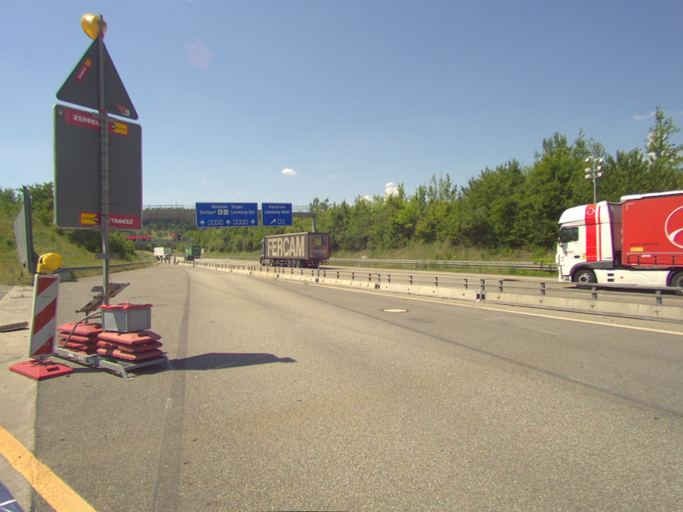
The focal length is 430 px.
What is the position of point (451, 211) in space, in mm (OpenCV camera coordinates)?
(12137, -4811, 48469)

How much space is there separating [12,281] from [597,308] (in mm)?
27625

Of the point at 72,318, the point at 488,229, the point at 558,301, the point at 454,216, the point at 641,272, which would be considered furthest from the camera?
the point at 454,216

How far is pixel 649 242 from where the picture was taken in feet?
59.7

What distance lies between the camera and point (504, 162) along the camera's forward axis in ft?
143

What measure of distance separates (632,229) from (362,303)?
41.5 ft

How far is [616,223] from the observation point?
1922 cm

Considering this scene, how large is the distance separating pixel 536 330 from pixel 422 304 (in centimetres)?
491

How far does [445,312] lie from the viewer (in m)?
11.6

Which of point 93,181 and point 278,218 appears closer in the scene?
point 93,181

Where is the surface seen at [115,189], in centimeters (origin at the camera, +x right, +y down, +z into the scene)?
(-332, -95, 603)

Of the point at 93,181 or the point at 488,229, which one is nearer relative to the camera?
the point at 93,181

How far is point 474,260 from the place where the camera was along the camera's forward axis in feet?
122

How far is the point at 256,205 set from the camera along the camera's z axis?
63608 mm

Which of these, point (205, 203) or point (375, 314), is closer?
point (375, 314)

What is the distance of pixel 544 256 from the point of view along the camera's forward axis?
117 feet

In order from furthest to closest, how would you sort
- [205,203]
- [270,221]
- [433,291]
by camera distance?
[270,221]
[205,203]
[433,291]

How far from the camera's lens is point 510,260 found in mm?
34362

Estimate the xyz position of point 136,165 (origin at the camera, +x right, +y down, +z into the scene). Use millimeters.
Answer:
(-3139, -1342, 6290)

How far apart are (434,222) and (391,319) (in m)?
42.6

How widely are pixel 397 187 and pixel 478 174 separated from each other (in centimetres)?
1932

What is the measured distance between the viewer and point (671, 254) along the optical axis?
1754 centimetres

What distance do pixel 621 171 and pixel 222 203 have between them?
47.3 metres
